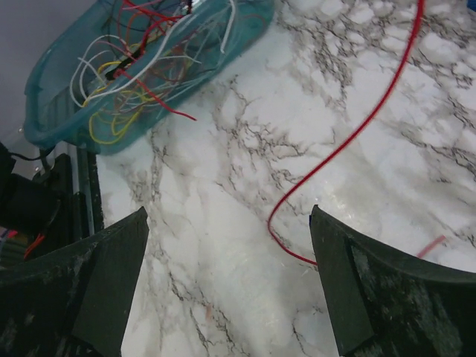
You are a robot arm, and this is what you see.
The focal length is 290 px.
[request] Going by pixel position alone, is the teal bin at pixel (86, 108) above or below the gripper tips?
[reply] In the photo, the teal bin at pixel (86, 108) is above the gripper tips.
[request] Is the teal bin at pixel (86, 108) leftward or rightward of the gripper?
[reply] It's left for the teal bin at pixel (86, 108).
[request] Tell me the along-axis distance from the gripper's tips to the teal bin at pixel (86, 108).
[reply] Approx. 164 millimeters.
